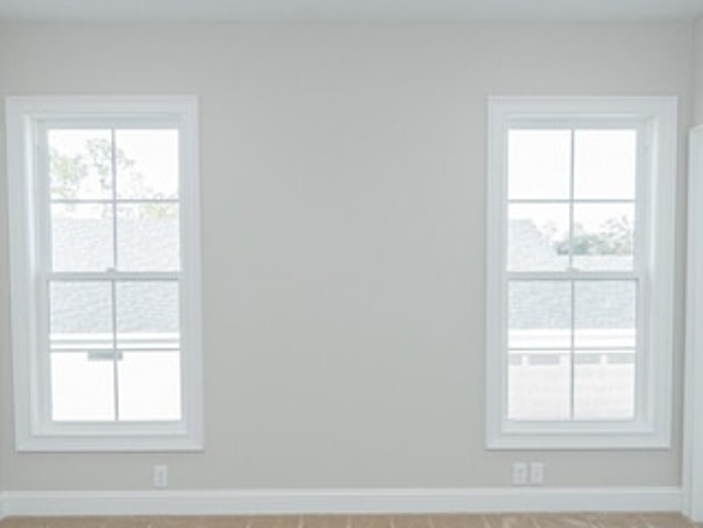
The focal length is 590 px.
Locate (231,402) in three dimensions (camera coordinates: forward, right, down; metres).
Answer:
(3.34, -0.68, 0.79)

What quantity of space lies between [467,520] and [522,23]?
2.76 metres

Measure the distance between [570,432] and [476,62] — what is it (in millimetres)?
2155

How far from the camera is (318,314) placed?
3.34m

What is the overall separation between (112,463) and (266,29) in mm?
2587

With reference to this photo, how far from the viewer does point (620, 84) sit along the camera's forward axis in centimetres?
333

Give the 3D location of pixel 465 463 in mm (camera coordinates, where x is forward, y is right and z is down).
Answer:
(3319, 651, 1142)

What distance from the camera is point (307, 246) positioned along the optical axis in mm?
3346

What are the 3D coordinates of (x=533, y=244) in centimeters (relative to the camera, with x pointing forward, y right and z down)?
(342, 105, -11)

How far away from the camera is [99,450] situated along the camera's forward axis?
11.0 feet

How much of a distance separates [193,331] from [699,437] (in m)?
2.86

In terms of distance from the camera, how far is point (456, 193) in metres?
3.34

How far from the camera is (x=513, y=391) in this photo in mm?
3388

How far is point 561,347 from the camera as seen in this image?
340 centimetres

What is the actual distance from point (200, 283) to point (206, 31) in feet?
4.57

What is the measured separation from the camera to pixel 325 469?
10.9 feet

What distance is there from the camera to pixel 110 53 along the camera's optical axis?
3365 millimetres

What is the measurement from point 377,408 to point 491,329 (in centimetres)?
78
